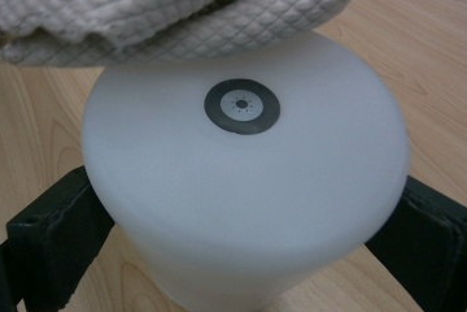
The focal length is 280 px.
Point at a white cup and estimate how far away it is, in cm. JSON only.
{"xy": [240, 208], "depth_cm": 5.0}
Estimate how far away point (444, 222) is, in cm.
6.1
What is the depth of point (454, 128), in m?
0.223
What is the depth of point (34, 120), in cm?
22.3
